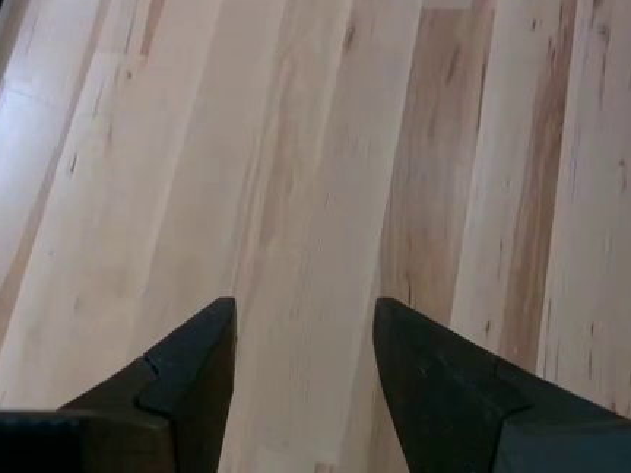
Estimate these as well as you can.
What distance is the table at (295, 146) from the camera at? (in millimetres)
294 millimetres
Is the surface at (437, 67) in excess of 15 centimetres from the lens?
Yes
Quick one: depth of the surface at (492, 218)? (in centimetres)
27.1 centimetres
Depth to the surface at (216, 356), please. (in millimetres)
77 millimetres
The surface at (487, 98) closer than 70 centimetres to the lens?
Yes
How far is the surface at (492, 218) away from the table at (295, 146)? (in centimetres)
12.1 centimetres
